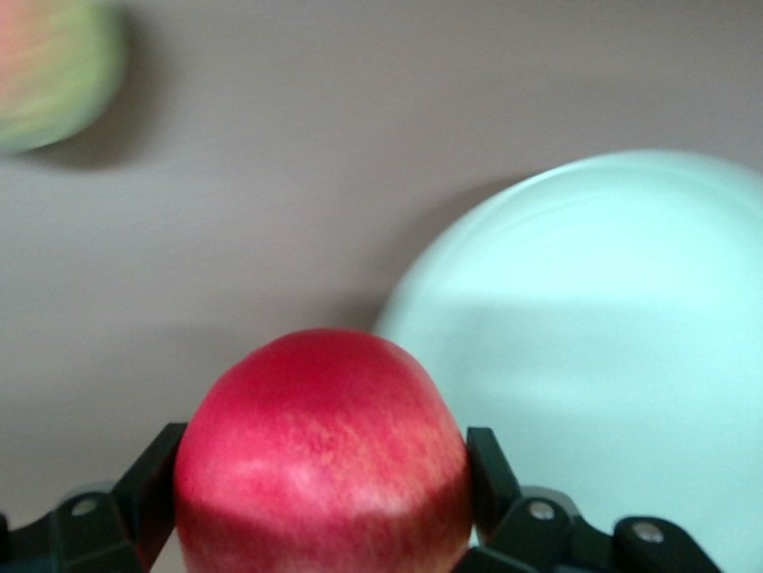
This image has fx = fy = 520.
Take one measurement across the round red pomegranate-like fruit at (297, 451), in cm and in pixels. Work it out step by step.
Real size: about 7.1 cm
Edges: (179, 451), (465, 451)
Size in the image = 465 - 179 = 286 px
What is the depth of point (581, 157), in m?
0.242
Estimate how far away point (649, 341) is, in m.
0.239
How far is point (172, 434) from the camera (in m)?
0.143
